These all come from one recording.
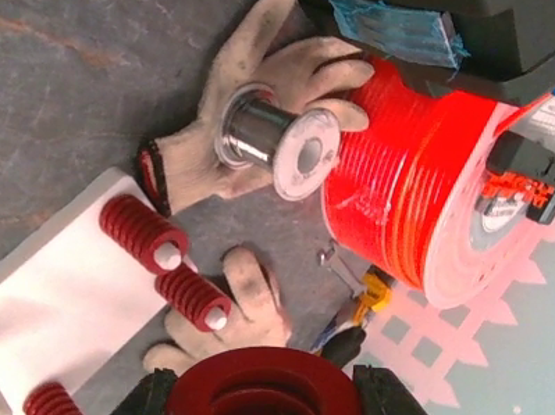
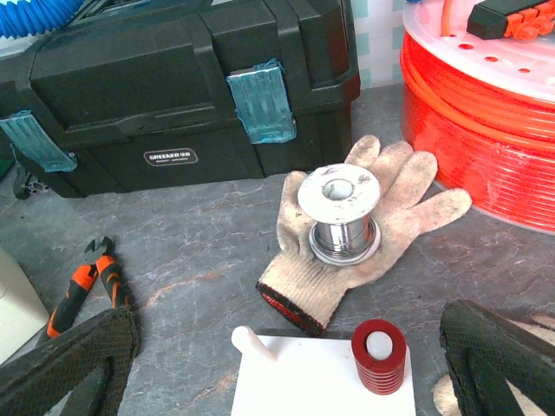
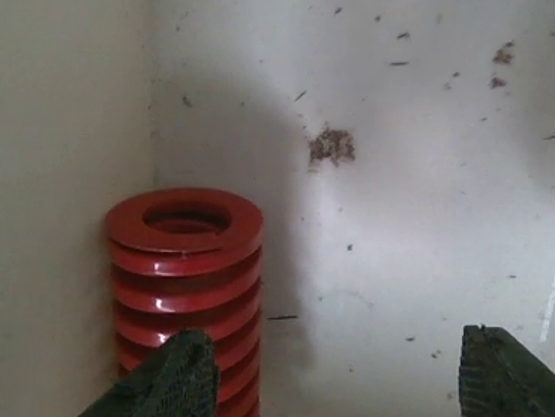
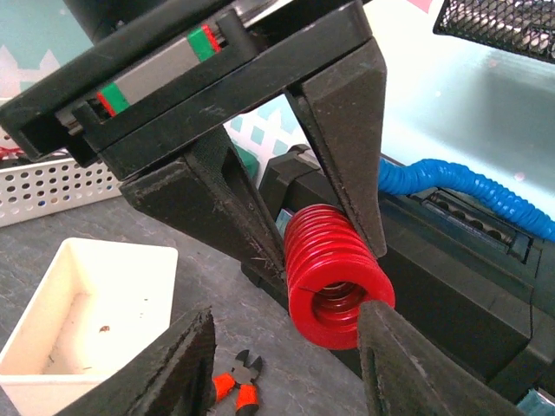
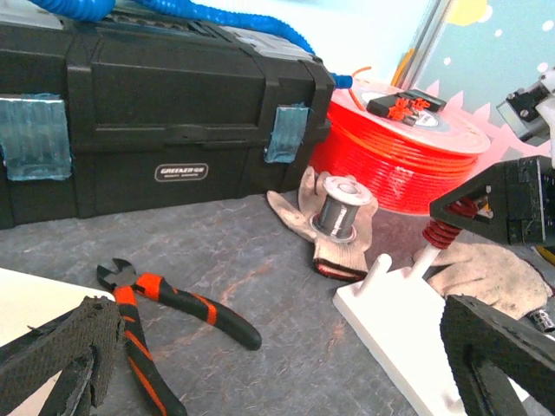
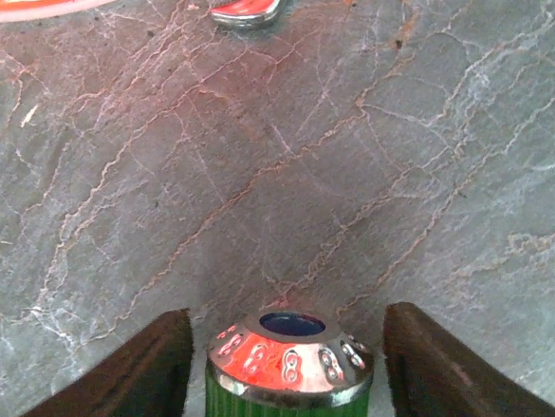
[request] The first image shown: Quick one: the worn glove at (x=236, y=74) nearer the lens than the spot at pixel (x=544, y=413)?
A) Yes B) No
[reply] A) Yes
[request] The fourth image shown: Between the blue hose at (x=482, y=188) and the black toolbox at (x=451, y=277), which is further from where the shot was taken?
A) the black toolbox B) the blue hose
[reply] B) the blue hose
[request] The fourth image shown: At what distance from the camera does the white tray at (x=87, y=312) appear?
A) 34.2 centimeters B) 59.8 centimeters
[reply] A) 34.2 centimeters
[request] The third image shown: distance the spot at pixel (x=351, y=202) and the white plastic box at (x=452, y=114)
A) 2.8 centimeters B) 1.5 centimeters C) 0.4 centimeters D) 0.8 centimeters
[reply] A) 2.8 centimeters
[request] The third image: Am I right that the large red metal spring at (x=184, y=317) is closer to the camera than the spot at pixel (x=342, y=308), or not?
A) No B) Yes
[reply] B) Yes
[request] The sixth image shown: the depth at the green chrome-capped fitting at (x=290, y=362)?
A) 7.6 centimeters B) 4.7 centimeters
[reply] A) 7.6 centimeters
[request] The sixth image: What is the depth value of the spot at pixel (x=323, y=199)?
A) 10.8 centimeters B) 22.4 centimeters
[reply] A) 10.8 centimeters
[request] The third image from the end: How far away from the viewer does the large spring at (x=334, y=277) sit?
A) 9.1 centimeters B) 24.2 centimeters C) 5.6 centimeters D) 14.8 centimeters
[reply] A) 9.1 centimeters
